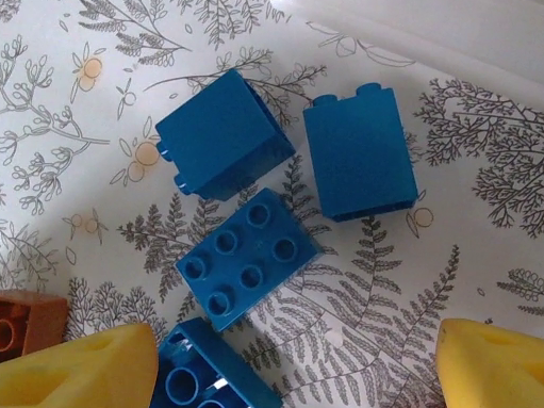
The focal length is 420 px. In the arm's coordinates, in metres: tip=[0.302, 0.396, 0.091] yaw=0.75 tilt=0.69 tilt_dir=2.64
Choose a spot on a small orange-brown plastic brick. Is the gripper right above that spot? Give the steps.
Small orange-brown plastic brick: at (15, 323)
Going straight down, the gripper lands at: (341, 311)
Gap right in the picture ≈ -0.135 m
Gap up in the picture ≈ -0.003 m
Picture right, in the arm's axes = (cos(yaw), sin(yaw)) = (cos(0.75), sin(0.75)) = (0.732, 0.682)
Picture up, in the arm's axes = (-sin(yaw), cos(yaw)) = (-0.682, 0.732)
Move = gap right × picture right + gap up × picture up = -0.135 × (0.732, 0.682) + (-0.003) × (-0.682, 0.732) = (-0.097, -0.094) m
Target = tip + move = (0.302, 0.396) + (-0.097, -0.094) = (0.205, 0.302) m
Distance to move = √((-0.097)² + (-0.094)²) = 0.135 m
Lined up (within 0.02 m)? 0.135 ≥ 0.02, so no
